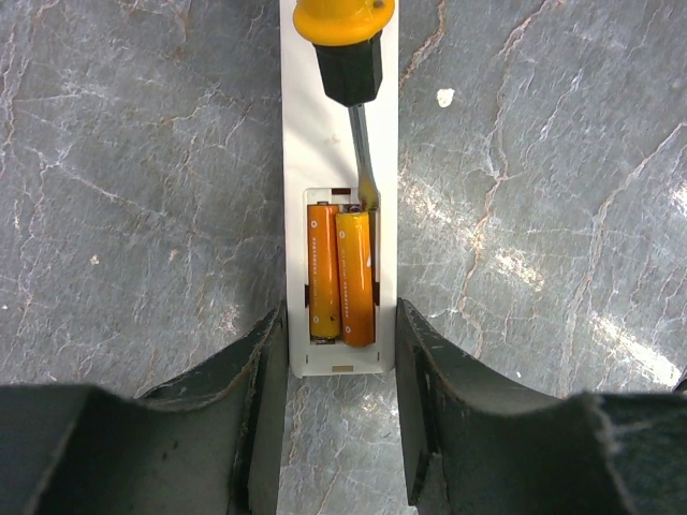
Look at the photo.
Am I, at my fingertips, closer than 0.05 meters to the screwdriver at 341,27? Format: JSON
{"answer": false}

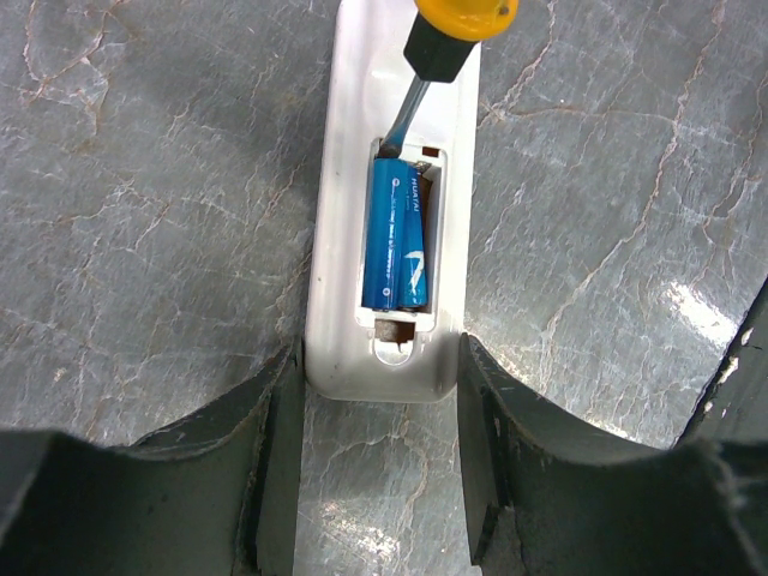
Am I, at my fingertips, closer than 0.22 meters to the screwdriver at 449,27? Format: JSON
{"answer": true}

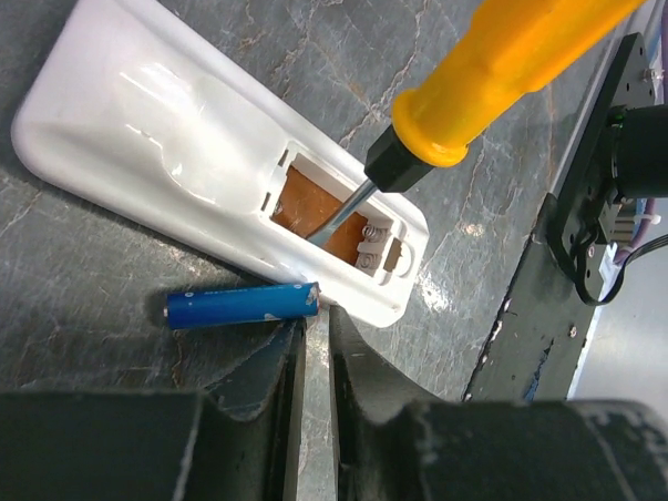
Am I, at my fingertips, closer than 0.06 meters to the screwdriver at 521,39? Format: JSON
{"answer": false}

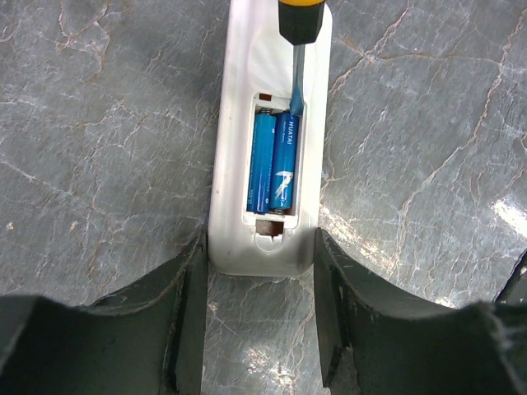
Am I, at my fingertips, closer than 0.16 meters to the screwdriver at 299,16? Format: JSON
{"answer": true}

